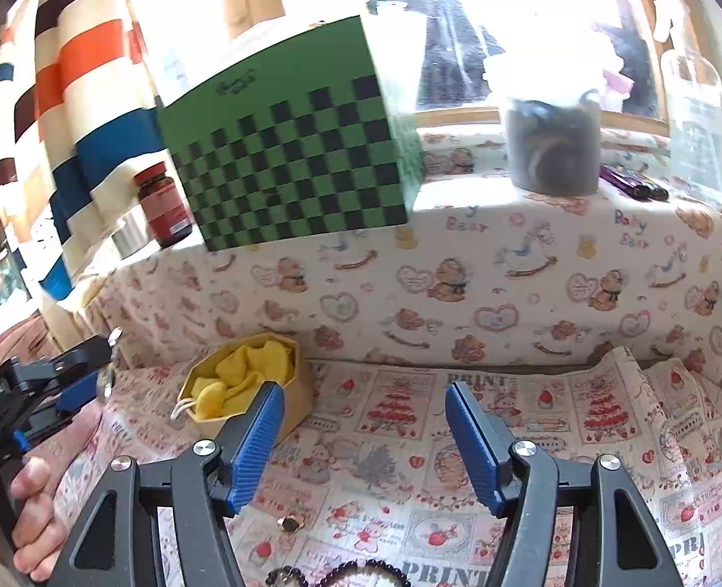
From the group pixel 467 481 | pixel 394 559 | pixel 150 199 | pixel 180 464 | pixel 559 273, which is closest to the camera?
pixel 180 464

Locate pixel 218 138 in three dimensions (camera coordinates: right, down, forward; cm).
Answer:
(-9.8, -10.8, 17.9)

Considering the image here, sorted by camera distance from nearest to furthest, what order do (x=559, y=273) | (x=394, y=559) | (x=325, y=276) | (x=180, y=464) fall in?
(x=180, y=464) < (x=394, y=559) < (x=559, y=273) < (x=325, y=276)

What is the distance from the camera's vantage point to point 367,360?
0.981ft

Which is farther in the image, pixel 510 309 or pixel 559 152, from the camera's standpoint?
pixel 510 309

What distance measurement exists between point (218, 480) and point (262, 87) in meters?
0.198

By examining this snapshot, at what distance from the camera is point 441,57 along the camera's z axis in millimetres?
450

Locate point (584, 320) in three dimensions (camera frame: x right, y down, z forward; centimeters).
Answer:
(18.1, 2.0, 20.2)

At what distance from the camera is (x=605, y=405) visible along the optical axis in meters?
0.175

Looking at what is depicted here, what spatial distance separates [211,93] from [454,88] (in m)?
0.479

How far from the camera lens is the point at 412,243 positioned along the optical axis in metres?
0.214

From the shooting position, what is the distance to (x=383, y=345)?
28.2 cm

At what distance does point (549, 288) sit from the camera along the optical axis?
20.1 cm

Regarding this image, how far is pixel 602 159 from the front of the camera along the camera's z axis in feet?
0.711

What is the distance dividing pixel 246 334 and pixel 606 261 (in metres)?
0.353

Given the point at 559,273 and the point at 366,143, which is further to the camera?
the point at 559,273

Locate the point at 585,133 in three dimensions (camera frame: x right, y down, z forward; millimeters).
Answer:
(155, -114, 151)

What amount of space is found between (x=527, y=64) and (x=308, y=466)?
1.075 feet

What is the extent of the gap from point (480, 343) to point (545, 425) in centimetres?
9.0

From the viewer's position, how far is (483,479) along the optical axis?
0.069m

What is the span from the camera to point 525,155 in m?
0.187

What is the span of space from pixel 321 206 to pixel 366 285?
0.080 metres

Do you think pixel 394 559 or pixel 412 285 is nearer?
pixel 394 559
